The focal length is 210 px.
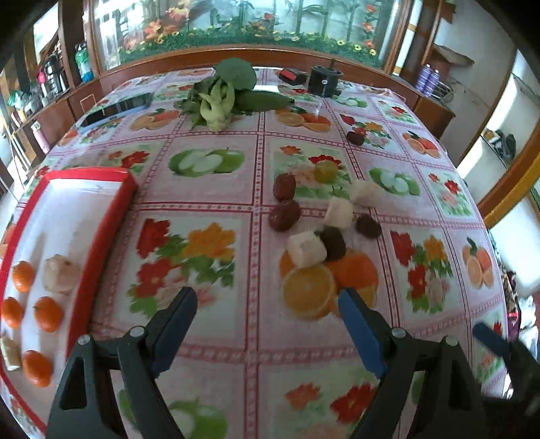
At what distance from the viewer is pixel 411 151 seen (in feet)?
0.896

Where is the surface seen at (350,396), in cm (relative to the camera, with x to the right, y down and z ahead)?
(6.2, 12.3, 11.0)

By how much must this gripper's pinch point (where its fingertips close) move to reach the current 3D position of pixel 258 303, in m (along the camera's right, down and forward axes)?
(-0.006, 0.016, 0.014)

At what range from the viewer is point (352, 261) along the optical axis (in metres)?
0.168

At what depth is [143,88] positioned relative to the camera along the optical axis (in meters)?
0.339

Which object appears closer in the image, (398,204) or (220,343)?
(220,343)

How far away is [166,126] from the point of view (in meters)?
0.252

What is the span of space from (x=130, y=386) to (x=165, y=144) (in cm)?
26.3

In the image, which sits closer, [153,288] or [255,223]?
[153,288]

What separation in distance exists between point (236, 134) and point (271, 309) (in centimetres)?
21.1

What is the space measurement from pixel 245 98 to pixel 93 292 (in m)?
0.327

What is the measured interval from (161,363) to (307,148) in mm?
255

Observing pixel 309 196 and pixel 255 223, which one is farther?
pixel 309 196

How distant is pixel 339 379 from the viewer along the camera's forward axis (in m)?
0.118

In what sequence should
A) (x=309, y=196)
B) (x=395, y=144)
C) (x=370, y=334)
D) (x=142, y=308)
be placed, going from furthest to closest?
(x=395, y=144), (x=309, y=196), (x=142, y=308), (x=370, y=334)

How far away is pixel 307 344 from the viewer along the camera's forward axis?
0.131 metres

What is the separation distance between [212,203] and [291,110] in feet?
0.716

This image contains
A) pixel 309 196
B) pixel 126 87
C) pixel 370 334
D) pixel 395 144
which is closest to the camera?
pixel 370 334

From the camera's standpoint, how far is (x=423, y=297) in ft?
0.501

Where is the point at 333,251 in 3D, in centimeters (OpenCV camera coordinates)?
(5.3, 1.5, 15.9)

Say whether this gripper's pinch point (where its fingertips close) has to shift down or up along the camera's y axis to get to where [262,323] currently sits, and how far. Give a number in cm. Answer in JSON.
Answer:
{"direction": "down", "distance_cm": 3.0}

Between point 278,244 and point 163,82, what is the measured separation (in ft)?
1.571

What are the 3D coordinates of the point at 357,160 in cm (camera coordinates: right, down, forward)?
(11.8, -9.4, 24.2)

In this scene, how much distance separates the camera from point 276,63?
0.833 metres

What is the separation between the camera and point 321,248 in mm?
147

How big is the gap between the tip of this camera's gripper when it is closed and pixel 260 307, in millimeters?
23

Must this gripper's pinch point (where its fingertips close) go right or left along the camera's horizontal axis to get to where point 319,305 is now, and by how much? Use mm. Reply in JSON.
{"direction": "right", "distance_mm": 40}
